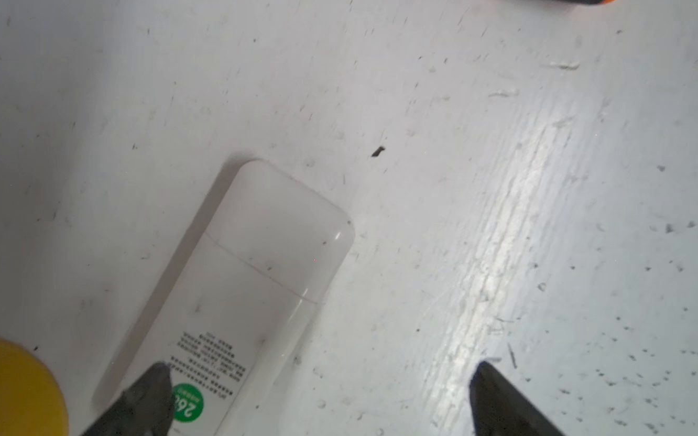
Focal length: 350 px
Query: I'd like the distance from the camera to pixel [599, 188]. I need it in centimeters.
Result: Its depth is about 16.3 cm.
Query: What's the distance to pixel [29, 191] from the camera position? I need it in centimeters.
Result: Looks like 14.2 cm.
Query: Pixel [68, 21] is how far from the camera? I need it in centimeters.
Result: Roughly 13.3 cm from the viewpoint.
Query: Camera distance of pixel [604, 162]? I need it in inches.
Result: 6.4 in.
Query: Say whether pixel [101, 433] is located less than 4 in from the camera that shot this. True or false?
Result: true
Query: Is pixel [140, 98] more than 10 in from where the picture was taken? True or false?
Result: false
